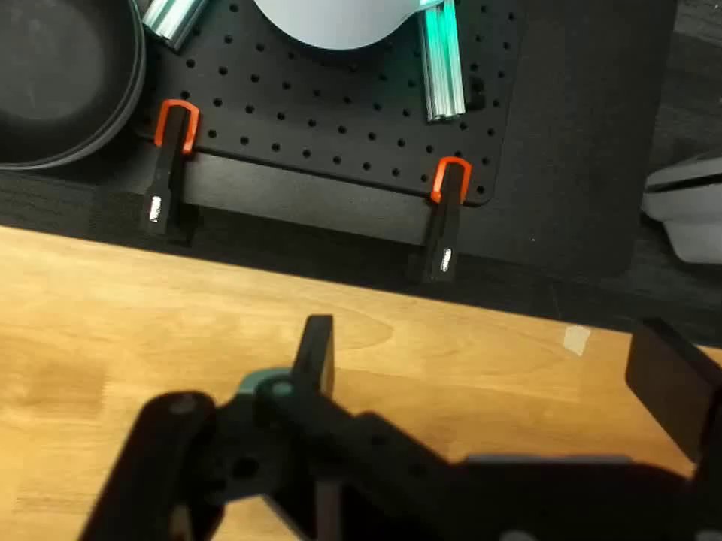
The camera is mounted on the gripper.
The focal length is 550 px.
Please give distance of the dark bowl at pixel (34, 68) from the perforated black plate at pixel (335, 128). roughly 9.2 inches
closest to cam between the surface at (689, 128) and the dark bowl at pixel (34, 68)? the dark bowl at pixel (34, 68)
From where this photo was taken, how far away is the perforated black plate at pixel (335, 128)? roughly 18.4 inches
Is the distance from the camera to the surface at (559, 246) smaller than the distance from the camera to the surface at (176, 125)? no
How far off is the surface at (527, 39) from whoever took this picture? roughly 20.0 inches
i need the depth for the surface at (607, 380) roughly 19.8 inches
